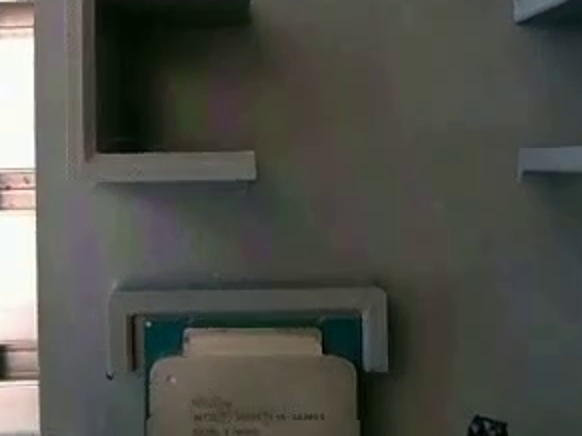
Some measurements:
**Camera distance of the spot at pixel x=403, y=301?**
~18.3 centimetres

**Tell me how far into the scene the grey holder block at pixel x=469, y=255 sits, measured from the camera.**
~18.3 centimetres

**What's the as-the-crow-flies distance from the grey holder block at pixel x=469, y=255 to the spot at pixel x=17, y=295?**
~10.3 centimetres

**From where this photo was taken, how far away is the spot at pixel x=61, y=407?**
~17.8 centimetres

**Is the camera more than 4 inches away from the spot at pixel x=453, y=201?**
yes

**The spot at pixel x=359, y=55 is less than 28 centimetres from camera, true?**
yes

